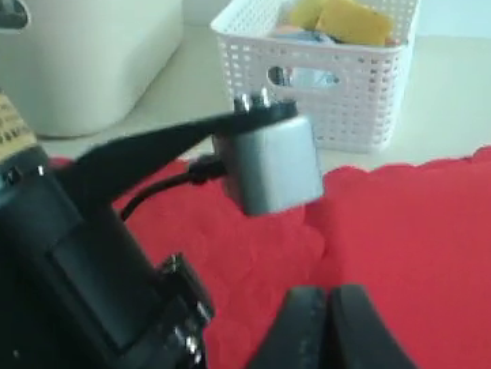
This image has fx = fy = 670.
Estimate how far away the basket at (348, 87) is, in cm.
49.8
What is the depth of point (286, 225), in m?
0.435
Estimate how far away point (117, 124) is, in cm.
54.9
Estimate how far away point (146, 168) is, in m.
0.193
